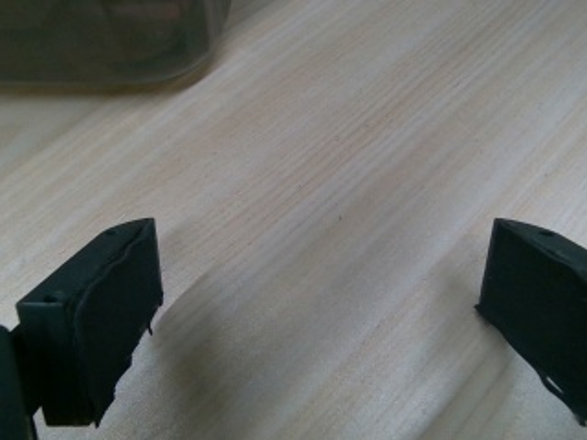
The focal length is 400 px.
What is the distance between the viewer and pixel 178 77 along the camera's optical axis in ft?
0.477

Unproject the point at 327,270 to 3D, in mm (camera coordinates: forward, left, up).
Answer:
(109, -9, -14)

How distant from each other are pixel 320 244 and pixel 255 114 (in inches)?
2.09

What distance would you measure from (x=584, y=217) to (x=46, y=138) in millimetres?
171

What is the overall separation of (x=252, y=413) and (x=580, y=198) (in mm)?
109

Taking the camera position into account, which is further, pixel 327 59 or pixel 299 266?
pixel 327 59

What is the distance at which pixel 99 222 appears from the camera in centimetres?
11.8

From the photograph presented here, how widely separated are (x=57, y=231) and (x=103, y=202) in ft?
0.051

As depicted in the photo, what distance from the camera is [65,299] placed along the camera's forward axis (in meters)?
0.060

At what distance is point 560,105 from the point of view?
0.133 meters

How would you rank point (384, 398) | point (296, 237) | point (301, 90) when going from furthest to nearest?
point (301, 90), point (296, 237), point (384, 398)

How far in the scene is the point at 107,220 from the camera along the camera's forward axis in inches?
4.67

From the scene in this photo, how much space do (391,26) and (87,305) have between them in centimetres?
14.6

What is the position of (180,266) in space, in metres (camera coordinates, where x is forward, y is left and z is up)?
(0.111, 0.032, -0.013)

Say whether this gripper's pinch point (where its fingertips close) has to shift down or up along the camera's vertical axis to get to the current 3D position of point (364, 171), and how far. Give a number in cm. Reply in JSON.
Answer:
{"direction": "up", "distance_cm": 2.2}

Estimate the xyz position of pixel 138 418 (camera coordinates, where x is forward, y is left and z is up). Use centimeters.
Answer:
(9.3, 3.7, -4.7)

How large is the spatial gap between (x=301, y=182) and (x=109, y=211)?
0.059 m

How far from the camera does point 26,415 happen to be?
4.7 centimetres

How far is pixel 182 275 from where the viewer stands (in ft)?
0.360

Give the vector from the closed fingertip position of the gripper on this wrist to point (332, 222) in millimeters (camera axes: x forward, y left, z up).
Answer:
(2, -4, 7)

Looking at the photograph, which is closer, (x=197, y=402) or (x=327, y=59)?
(x=197, y=402)

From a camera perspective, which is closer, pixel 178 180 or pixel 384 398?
pixel 384 398

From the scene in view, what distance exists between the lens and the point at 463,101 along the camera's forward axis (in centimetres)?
13.5

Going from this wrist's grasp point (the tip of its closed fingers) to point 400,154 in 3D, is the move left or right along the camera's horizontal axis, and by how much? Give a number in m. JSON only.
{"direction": "right", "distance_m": 0.026}

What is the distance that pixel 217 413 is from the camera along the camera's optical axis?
0.093 meters

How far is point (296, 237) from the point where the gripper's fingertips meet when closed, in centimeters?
0.7

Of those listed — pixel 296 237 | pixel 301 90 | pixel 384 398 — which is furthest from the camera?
pixel 301 90
